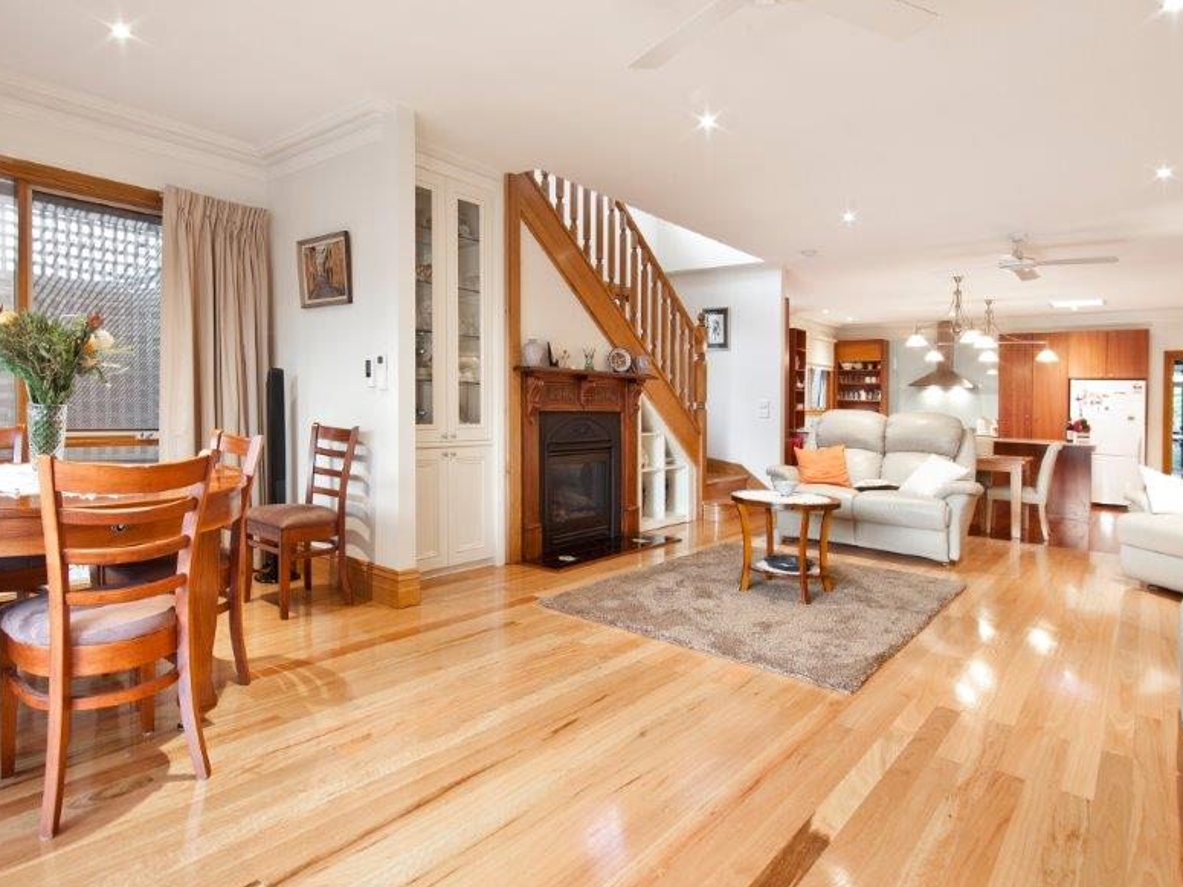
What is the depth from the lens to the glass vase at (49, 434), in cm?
258.8
